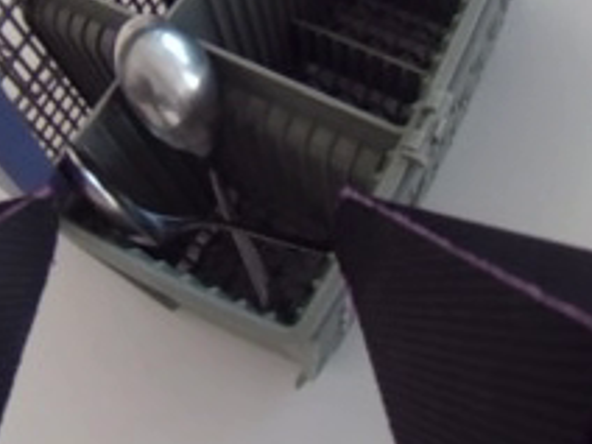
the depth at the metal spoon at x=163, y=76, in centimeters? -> 16.3
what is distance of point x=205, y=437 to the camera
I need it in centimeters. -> 24.0
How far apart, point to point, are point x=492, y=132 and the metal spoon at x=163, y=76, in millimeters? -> 163
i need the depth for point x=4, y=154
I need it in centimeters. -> 12.4
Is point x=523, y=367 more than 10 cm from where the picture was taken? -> No
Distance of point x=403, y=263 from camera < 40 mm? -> No
